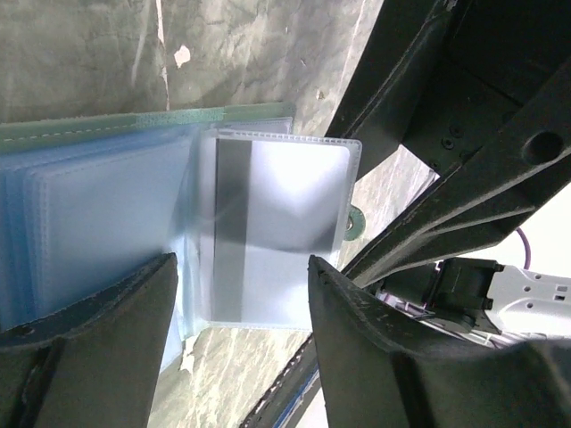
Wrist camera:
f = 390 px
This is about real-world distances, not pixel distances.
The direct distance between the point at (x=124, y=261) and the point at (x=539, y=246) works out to 767 mm.
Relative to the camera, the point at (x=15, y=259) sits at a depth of 87 mm.
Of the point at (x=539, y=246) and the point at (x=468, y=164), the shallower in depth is the point at (x=468, y=164).
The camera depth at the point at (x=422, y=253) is 160 mm.
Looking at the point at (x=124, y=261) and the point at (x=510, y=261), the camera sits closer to the point at (x=124, y=261).
